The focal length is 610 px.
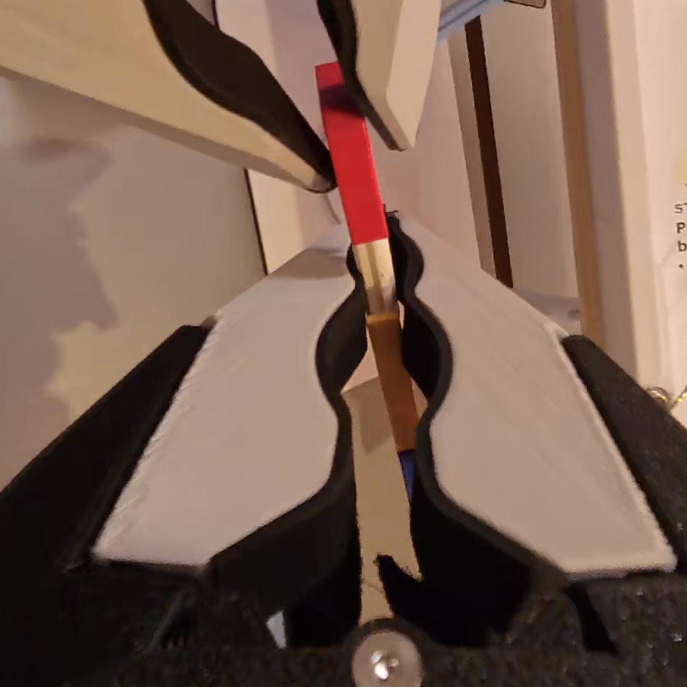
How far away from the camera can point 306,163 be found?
92 millimetres

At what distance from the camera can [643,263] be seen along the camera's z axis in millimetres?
190

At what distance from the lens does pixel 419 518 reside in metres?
0.080

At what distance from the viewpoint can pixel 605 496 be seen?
0.231 ft

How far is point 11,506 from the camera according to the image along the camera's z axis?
0.074 meters

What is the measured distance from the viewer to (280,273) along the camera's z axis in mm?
108

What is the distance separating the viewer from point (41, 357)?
24.7 cm

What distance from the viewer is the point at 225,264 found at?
0.963 ft
